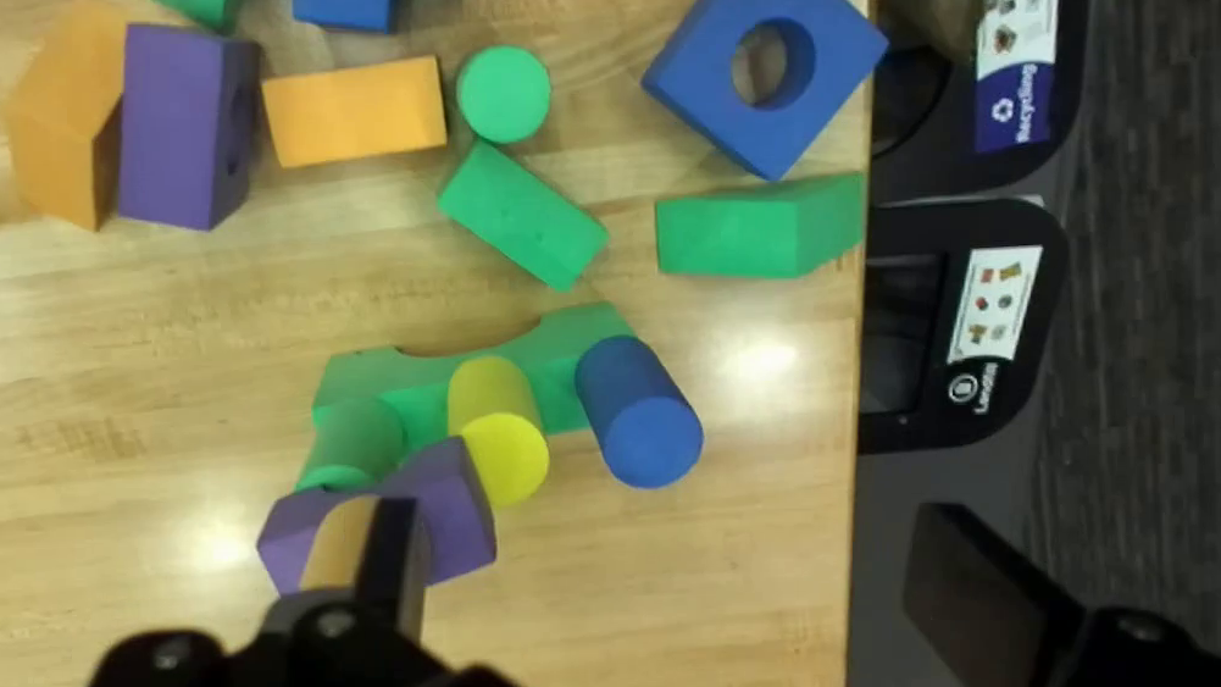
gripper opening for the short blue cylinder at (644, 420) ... 3.5 cm.
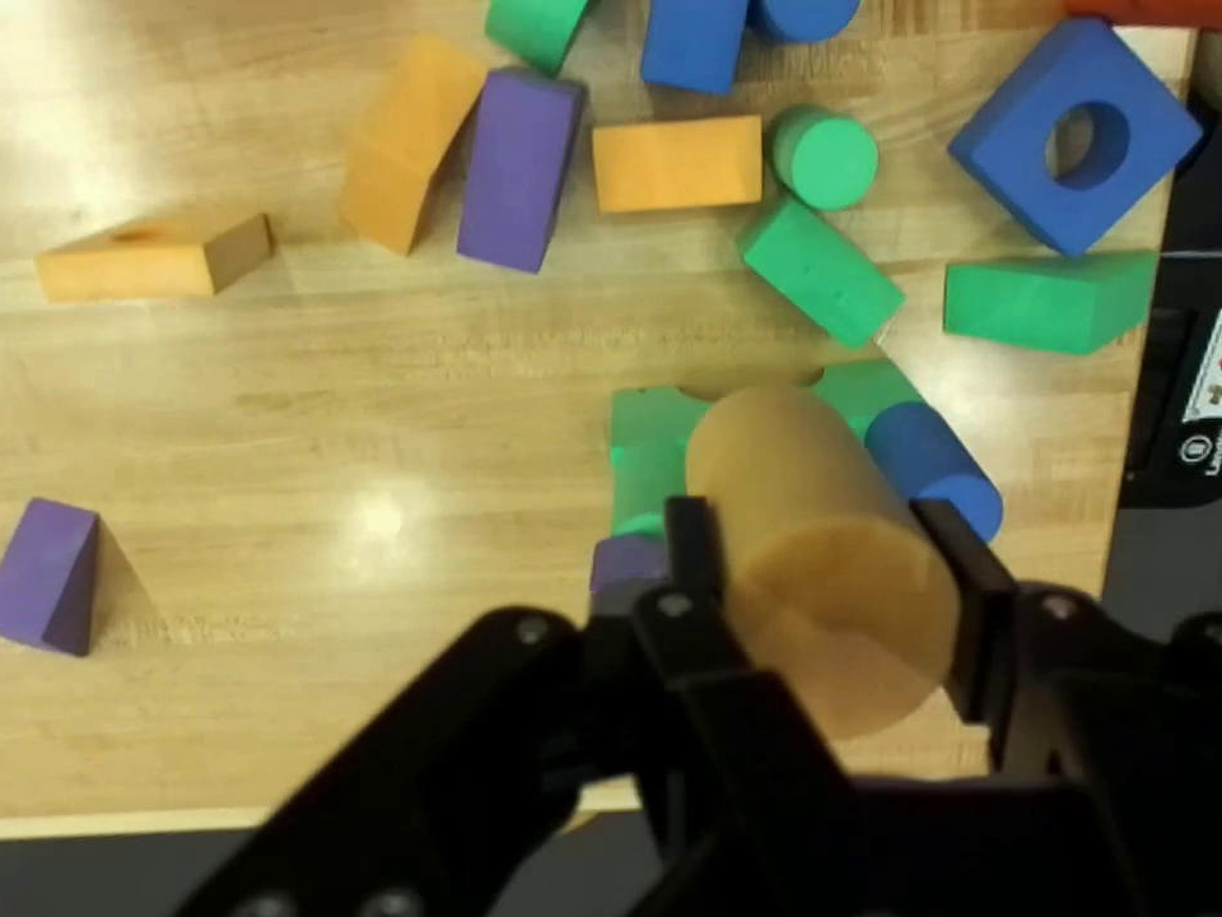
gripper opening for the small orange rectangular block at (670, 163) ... 3.7 cm.
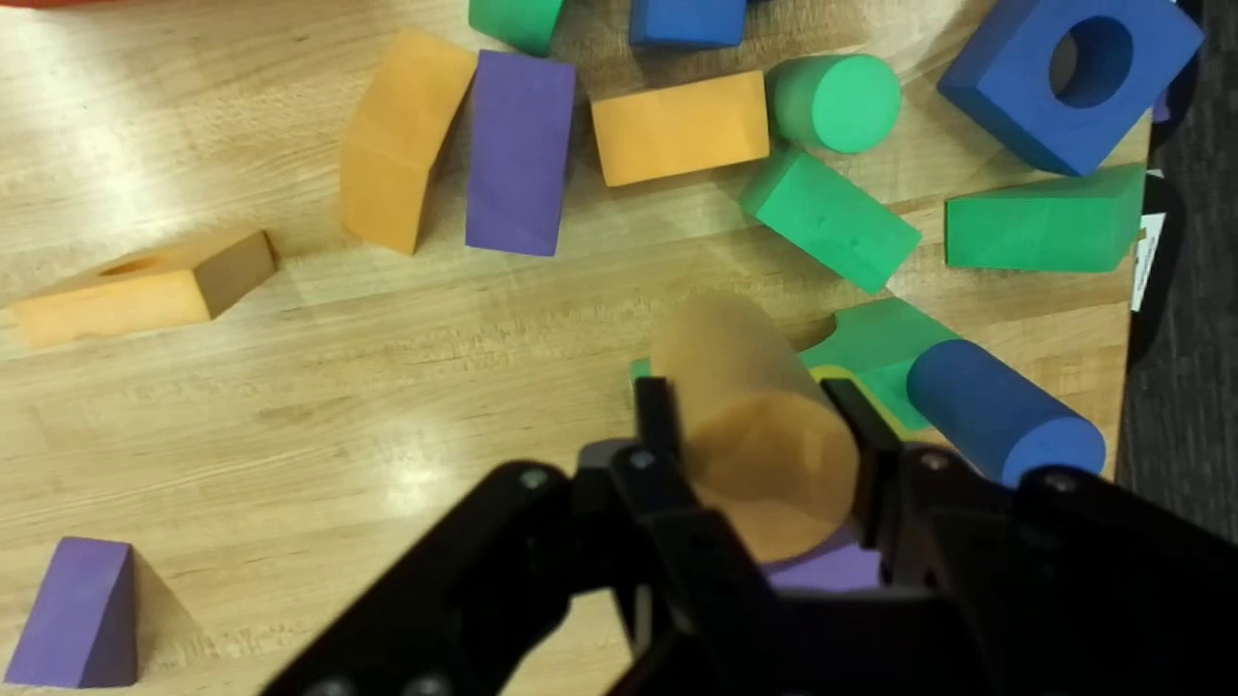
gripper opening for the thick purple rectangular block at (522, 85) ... 3.5 cm.
